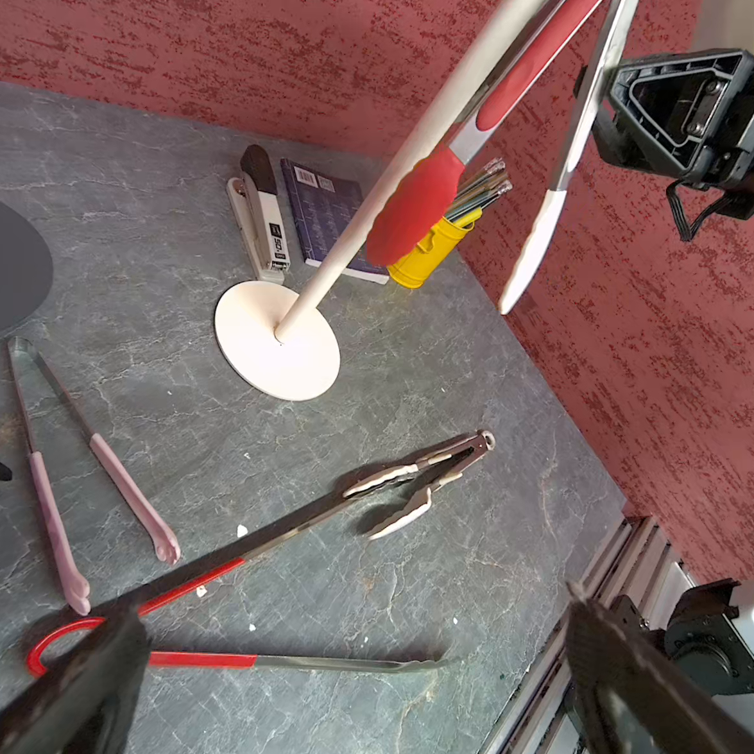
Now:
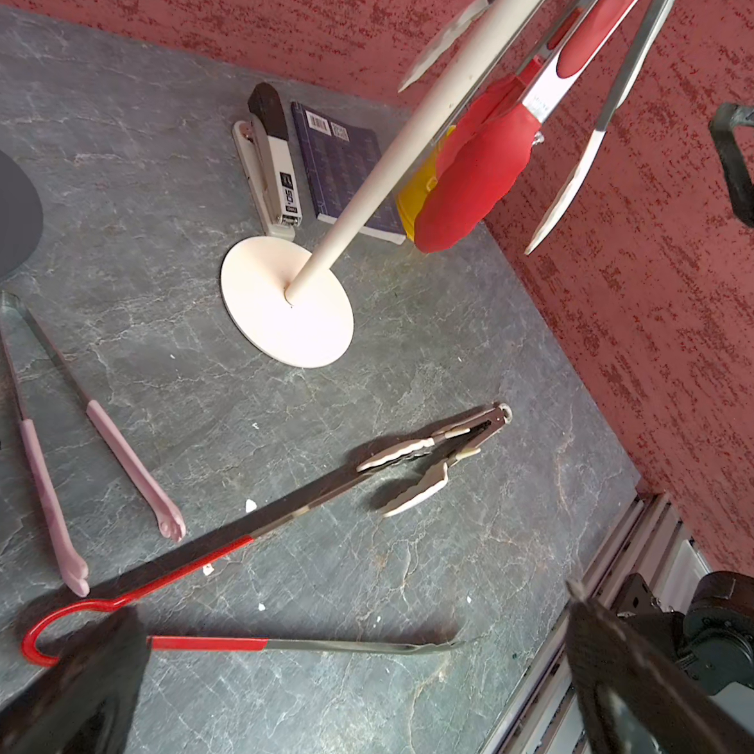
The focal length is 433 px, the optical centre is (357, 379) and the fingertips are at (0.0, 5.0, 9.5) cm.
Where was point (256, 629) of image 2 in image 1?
[247, 649]
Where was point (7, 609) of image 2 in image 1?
[14, 629]
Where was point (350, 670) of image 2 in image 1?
[338, 689]
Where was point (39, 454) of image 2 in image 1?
[46, 484]
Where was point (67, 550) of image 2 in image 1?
[71, 571]
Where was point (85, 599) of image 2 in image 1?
[86, 617]
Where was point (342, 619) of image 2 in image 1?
[330, 639]
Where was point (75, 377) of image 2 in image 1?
[80, 413]
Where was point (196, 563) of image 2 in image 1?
[189, 585]
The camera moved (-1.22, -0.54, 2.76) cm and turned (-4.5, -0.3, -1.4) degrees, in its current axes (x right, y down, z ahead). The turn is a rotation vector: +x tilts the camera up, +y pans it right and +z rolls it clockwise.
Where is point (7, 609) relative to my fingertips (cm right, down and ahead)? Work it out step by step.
Same point in image 1: (14, 629)
Lens distortion: small, but non-square pixels can throw off triangulation
Depth by eye ≈ 22.1 cm
Right of the camera ≈ -17.9 cm
Down from the camera ≈ 11.1 cm
From the fingertips = (right, down, depth) - fingertips = (-17.9, 11.1, 22.1) - (0.0, 5.0, 9.5) = (-17.9, 6.1, 12.6) cm
Between the fingers? no
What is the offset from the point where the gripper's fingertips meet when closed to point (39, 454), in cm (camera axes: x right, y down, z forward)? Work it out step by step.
Same point in image 1: (46, 484)
Lens distortion: small, but non-square pixels can throw off triangulation
Depth by eye ≈ 24.5 cm
Right of the camera ≈ -18.0 cm
Down from the camera ≈ 4.0 cm
From the fingertips = (right, down, depth) - fingertips = (-18.0, 4.0, 24.5) - (0.0, 5.0, 9.5) = (-18.0, -1.0, 15.0) cm
Between the fingers? no
